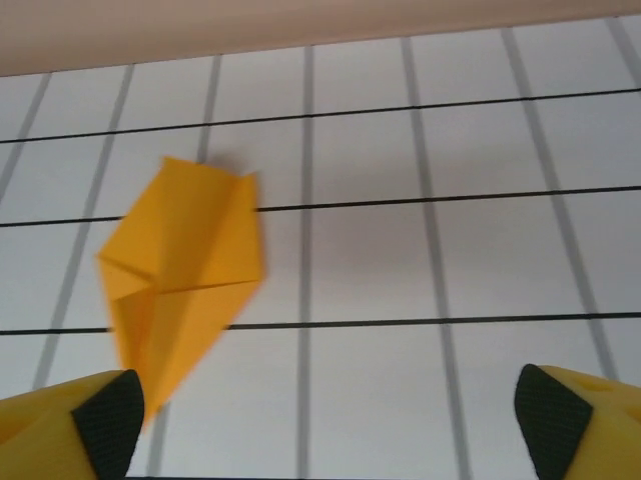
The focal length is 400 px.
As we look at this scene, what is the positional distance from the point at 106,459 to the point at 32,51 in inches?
20.77

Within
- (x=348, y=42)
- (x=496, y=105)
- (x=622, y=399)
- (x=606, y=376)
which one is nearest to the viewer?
(x=622, y=399)

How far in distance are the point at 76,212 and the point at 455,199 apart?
0.334 m

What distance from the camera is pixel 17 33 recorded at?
1.395ft

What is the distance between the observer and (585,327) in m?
0.267

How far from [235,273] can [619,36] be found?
421mm

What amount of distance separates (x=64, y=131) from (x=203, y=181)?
0.650ft

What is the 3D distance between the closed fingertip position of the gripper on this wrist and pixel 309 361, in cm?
19.1

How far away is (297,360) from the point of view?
0.279 metres

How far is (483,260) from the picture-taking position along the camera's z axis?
296mm

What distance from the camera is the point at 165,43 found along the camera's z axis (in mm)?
434

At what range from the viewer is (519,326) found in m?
0.273

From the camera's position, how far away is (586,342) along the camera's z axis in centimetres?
26.3

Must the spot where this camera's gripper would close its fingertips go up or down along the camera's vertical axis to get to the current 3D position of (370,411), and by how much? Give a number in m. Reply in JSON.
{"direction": "down", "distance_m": 0.076}

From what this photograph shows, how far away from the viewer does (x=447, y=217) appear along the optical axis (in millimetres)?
314

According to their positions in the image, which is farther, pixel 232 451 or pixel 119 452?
pixel 232 451

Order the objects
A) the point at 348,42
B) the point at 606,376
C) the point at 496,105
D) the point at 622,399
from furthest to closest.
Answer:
the point at 348,42 → the point at 496,105 → the point at 606,376 → the point at 622,399

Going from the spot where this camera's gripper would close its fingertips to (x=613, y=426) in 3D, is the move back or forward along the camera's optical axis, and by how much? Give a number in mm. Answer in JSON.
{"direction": "back", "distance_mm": 29}

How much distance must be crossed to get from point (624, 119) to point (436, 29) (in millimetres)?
198

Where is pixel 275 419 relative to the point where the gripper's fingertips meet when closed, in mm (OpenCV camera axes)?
(-32, 83, 171)

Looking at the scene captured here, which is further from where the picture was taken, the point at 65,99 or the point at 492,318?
the point at 65,99

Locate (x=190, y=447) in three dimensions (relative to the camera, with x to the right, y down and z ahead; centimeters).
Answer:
(-8.6, 13.6, 26.2)

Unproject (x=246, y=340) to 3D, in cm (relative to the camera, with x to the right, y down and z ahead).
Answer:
(-5.4, 7.0, 28.9)

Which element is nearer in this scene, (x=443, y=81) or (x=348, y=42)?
(x=443, y=81)

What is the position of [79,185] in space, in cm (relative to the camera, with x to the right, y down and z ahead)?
(-22.7, -5.6, 37.0)

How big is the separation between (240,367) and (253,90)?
0.884 ft

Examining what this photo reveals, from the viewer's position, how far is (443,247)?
0.304 m
